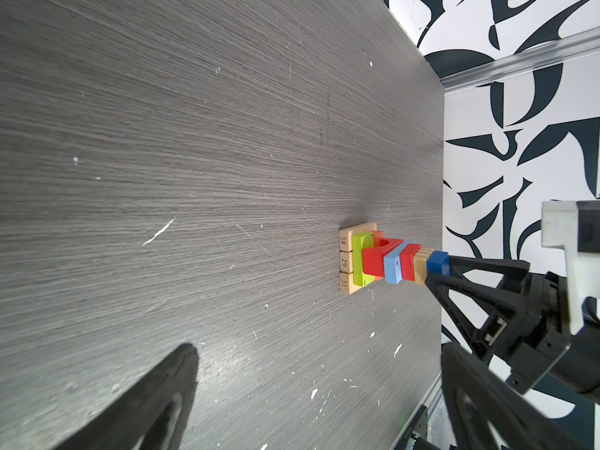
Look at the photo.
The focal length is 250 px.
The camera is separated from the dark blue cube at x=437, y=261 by 10 in.
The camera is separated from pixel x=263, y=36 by 9 in.
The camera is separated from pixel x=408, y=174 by 19 in.
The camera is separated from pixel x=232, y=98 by 8 in.
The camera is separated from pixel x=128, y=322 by 6 in.
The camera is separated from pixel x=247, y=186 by 9 in.
